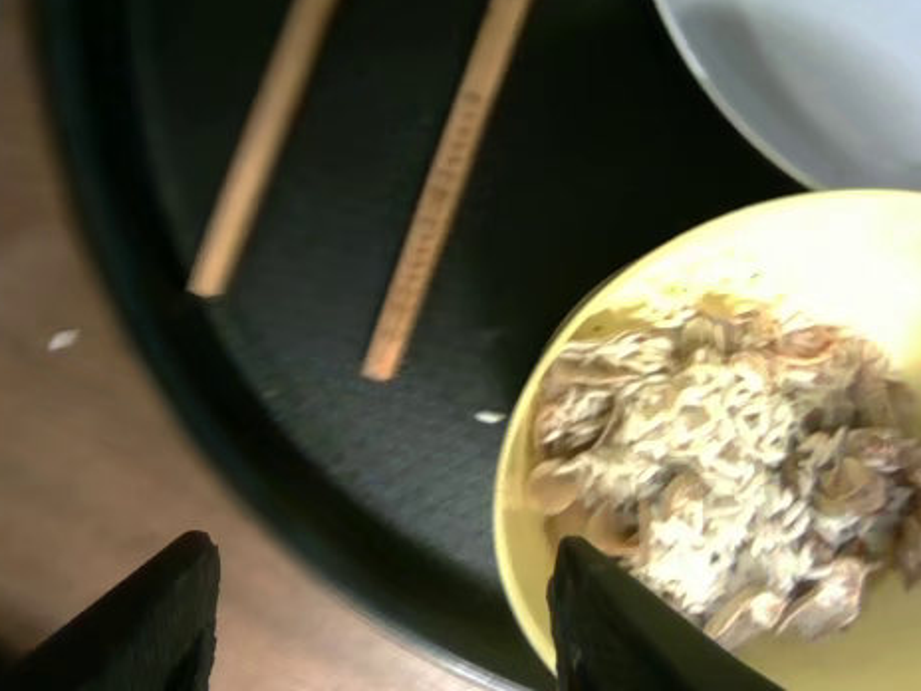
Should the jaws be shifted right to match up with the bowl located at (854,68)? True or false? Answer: True
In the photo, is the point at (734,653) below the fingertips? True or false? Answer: True
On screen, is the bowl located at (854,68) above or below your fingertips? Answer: Above
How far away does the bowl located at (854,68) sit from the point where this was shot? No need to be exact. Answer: 15 cm
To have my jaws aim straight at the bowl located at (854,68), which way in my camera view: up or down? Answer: Up
